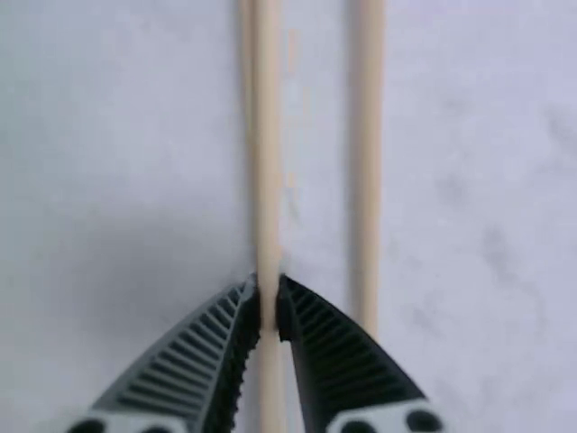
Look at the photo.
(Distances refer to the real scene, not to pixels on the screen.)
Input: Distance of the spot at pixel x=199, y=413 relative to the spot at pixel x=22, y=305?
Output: 95 mm
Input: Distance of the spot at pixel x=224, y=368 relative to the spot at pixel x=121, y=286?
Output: 63 mm
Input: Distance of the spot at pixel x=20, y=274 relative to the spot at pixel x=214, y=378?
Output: 87 mm
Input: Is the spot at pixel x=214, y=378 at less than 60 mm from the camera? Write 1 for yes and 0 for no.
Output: 0
